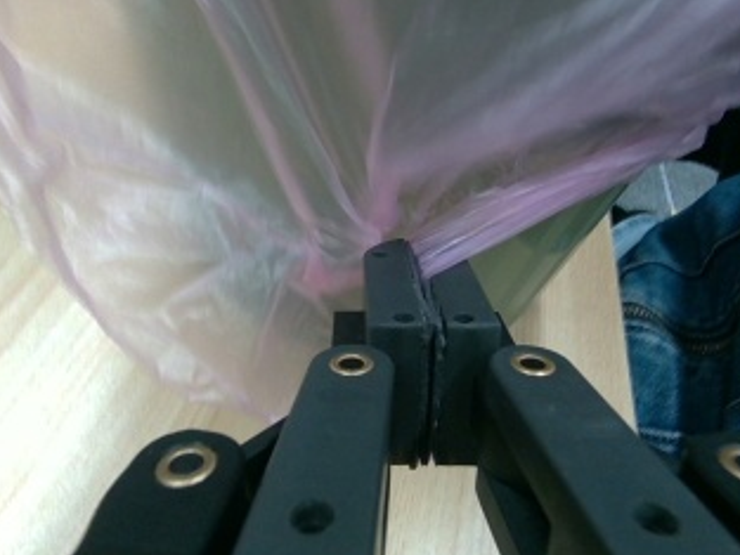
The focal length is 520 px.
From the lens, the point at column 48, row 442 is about 5.7 inches away.
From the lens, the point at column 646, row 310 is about 9.4 inches away.
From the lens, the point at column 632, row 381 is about 8.5 inches away.
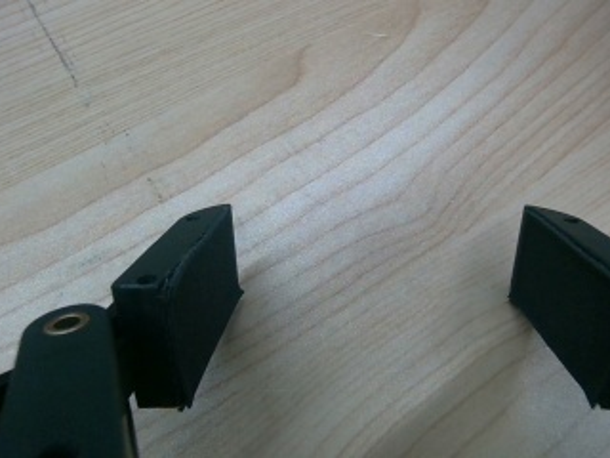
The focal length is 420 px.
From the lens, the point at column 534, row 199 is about 4.6 inches away.
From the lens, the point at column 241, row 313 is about 4.2 inches away.
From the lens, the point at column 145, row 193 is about 4.9 inches away.
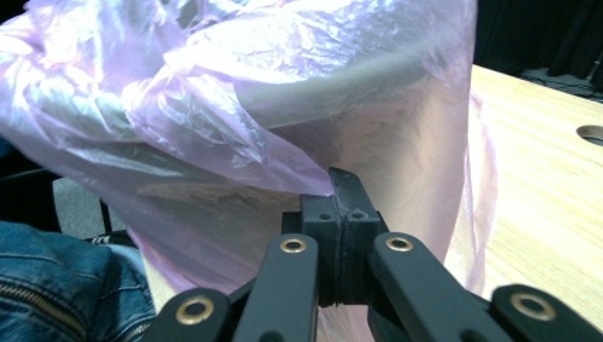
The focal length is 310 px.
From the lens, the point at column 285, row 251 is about 2.7 inches away.
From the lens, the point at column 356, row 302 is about 3.2 inches away.
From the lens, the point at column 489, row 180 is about 13.0 inches away.
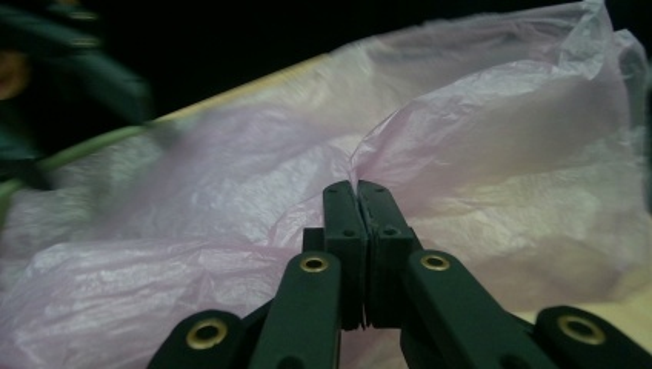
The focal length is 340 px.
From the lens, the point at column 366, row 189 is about 4.4 inches away.
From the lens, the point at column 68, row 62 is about 6.7 inches away.
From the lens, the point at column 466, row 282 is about 2.6 inches away.
